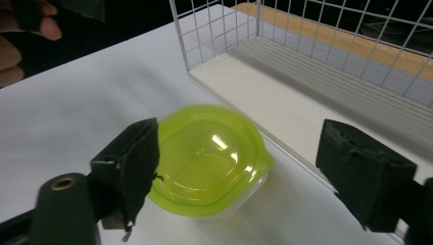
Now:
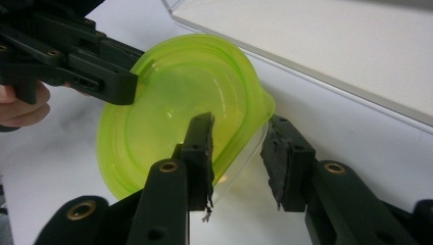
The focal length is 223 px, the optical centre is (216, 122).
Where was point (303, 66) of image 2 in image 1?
[282, 141]
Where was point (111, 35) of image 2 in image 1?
[131, 71]
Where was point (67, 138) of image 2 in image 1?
[74, 150]
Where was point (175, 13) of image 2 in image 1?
[191, 72]
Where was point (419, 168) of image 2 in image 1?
[345, 230]
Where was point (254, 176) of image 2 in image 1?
[234, 215]
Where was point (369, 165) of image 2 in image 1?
[315, 223]
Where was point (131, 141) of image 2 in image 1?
hidden
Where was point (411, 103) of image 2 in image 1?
hidden
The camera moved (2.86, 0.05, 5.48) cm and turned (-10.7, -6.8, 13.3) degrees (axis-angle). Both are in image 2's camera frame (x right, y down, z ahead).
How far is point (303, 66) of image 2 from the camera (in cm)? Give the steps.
In image 1: (282, 141)
Lens distortion: small
Without the rotation = (282, 141) rotated by (10.7, 6.8, -13.3) degrees = (310, 80)
Parallax in y = 80 - 66 = 14 px
Pixels from centre = 80 - 122 = -42 px
Depth = (focal length * move down - pixels from centre * move ahead) / parallax = (223 * 0.05 - (-42) * 5.48) / 14 = (11.15 - (-230.16)) / 14 = 241.31 / 14 = 17.2 cm
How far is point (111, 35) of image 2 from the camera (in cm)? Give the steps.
In image 1: (131, 71)
Lens distortion: small
Without the rotation = (131, 71) rotated by (10.7, 6.8, -13.3) degrees = (142, 47)
Parallax in x = 142 - 111 = 31 px
Pixels from centre = 142 - 216 = -74 px
Depth = (focal length * move right - pixels from centre * move ahead) / parallax = (223 * 2.86 - (-74) * 5.48) / 31 = (637.78 - (-405.52)) / 31 = 1043.3 / 31 = 33.7 cm
